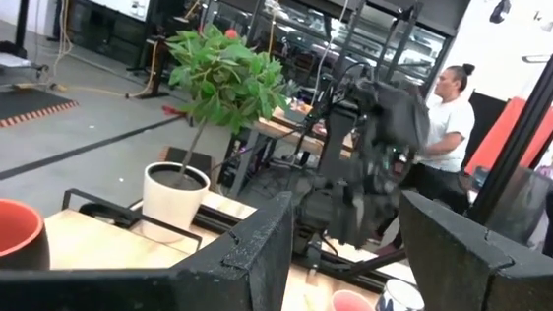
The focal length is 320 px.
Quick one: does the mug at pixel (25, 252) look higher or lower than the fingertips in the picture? lower
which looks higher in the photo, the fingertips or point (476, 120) point (476, 120)
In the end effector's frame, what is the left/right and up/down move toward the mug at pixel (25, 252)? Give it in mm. left 236 millimetres / down 101 millimetres
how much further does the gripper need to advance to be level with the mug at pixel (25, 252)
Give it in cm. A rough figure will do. 10 centimetres
